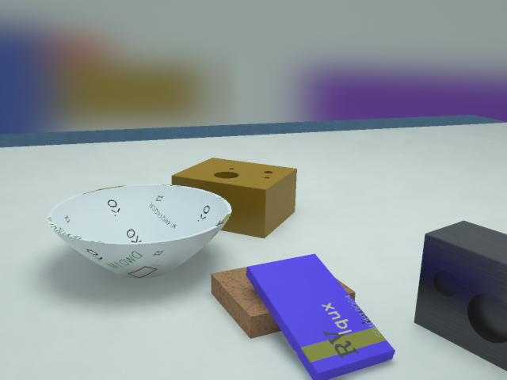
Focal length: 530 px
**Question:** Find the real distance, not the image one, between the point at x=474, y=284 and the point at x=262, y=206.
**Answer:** 0.205 m

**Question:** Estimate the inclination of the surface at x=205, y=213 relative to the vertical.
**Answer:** 41 deg

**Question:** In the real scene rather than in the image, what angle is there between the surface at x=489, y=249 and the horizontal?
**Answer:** 0 deg

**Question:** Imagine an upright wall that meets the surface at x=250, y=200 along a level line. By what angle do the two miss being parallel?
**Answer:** 0 deg

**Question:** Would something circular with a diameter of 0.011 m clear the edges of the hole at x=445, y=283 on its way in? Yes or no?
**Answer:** Yes

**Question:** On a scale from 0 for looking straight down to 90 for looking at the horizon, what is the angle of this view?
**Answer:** 73 deg

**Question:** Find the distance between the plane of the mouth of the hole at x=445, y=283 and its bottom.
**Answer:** 0.003 m

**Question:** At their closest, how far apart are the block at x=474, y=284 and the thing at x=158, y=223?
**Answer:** 0.137 m

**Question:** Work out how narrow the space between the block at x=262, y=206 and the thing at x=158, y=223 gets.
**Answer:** 0.022 m

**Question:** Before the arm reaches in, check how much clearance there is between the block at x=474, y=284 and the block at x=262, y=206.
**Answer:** 0.166 m

